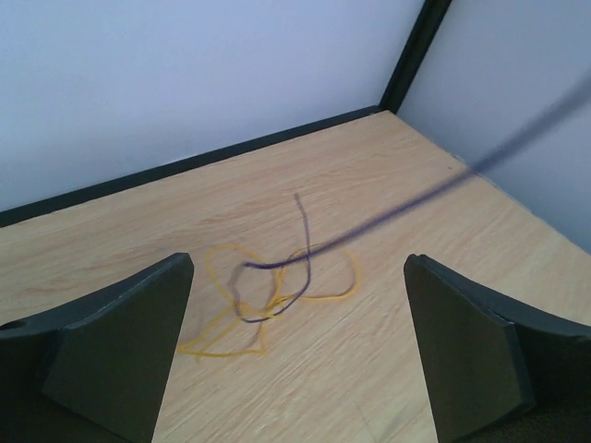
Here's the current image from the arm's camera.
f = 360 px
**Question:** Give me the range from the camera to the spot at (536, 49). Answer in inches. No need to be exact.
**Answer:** 19 in

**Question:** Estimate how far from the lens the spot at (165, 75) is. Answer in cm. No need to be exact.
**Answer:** 35 cm

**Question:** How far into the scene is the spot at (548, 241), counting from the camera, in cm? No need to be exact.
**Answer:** 46 cm

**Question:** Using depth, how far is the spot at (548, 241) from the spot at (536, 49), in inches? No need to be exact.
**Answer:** 10 in

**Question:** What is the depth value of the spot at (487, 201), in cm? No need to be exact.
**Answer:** 48 cm

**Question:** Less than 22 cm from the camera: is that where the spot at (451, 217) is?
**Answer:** no

